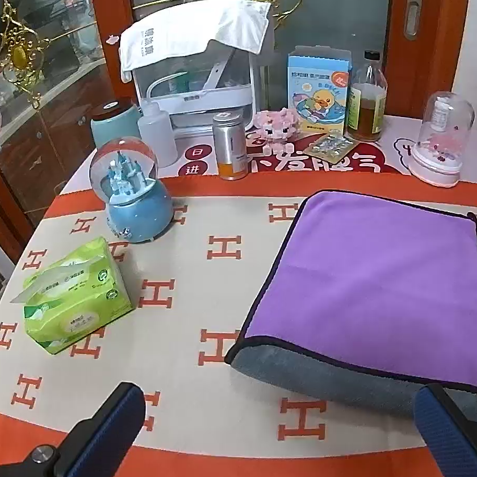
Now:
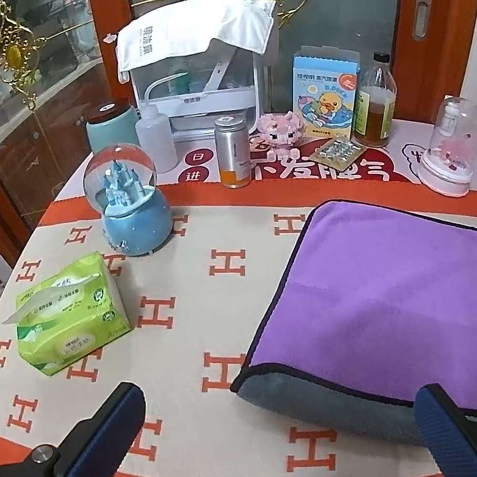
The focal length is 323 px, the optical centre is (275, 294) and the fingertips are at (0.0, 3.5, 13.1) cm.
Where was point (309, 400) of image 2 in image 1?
[299, 372]
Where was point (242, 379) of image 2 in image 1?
[236, 350]
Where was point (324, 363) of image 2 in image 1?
[315, 337]
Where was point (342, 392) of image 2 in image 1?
[332, 364]
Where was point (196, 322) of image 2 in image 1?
[194, 302]
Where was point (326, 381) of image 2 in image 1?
[317, 353]
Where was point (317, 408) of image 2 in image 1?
[308, 380]
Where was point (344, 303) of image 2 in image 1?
[335, 284]
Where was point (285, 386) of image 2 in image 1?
[277, 358]
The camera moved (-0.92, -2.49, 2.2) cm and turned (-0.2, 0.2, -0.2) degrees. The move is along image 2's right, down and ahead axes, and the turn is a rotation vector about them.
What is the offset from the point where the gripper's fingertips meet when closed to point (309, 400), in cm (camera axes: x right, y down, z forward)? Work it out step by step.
Match in image 1: (299, 372)
Lens distortion: too large to triangulate
Depth by eye ≈ 28.9 cm
Right of the camera ≈ 3.1 cm
Down from the camera ≈ 9.9 cm
From the fingertips = (right, down, depth) - fingertips = (3.1, 9.9, 28.9) - (0.0, 3.5, 13.1) = (3.1, 6.4, 15.8) cm
Between the fingers? no
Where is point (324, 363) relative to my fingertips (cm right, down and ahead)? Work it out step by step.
Match in image 1: (315, 337)
Lens distortion: small
Without the rotation = (315, 337) rotated by (0.2, -0.2, 0.2) degrees = (314, 336)
Disparity in y = 336 - 363 = -27 px
Pixels from centre = 336 - 294 = 42 px
Depth = (focal length · move down - pixels from centre · move ahead) / disparity = (323 · (-2.49) - 42 · 2.2) / (-27) = (-804.27 - 92.4) / (-27) = -896.67 / (-27) = 33.2 cm
Right of the camera = (x - centre x) · depth / focal length = (324 - 275) · 33.2 / 323 = 5.0 cm
Down from the camera = (y - centre y) · depth / focal length = (363 - 294) · 33.2 / 323 = 7.1 cm
From the fingertips = (right, down, depth) - fingertips = (5.0, 7.1, 33.2) - (0.0, 3.5, 13.1) = (5.0, 3.6, 20.1) cm
Between the fingers? no
